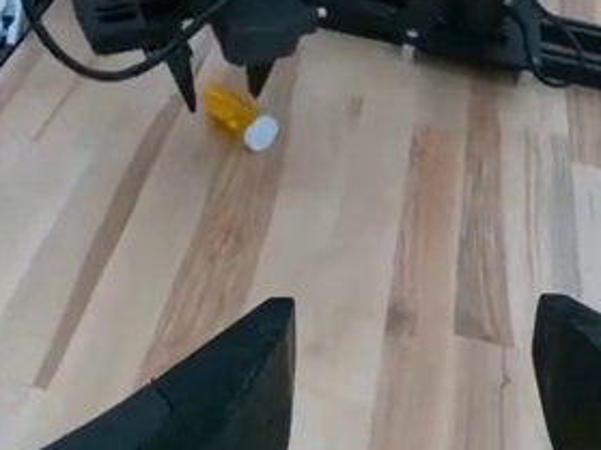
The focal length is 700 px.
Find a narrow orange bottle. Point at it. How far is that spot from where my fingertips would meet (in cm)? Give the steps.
Where the fingertips would meet: at (419, 326), depth ≈ 10.9 cm
Narrow orange bottle: at (229, 108), depth ≈ 52.5 cm
Ahead = object depth − fingertip depth = 52.5 − 10.9 = 41.6 cm
Right of the fingertips ≈ -10.2 cm
Down from the fingertips ≈ -9.3 cm
Distance = √(ahead² + right² + down²) = √(41.6² + (-10.2)² + (-9.3)²) = 43.8 cm
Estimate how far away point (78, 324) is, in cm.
40.6
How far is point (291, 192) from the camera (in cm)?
49.8
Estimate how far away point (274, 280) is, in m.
0.448
